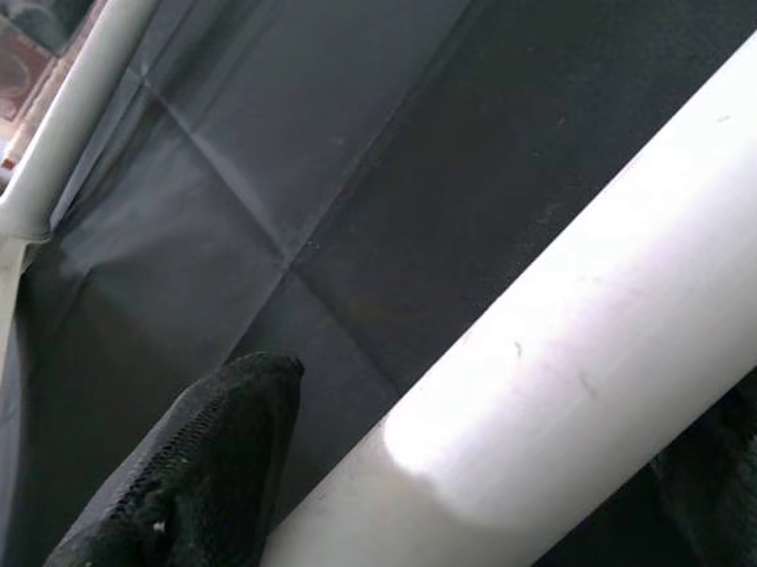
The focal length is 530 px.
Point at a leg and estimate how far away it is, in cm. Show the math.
Location: (591, 340)
Endpoints: (514, 283), (674, 438)
Span in pixels = sqrt((674 - 514)^2 + (438 - 283)^2) = 223 px
True span: about 3.1 cm
Distance = focal length * true span / span in pixels = 530 * 3.1 / 223 = 7.4 cm
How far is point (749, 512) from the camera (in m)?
0.07
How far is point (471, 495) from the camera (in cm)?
7.1
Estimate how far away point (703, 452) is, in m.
0.07
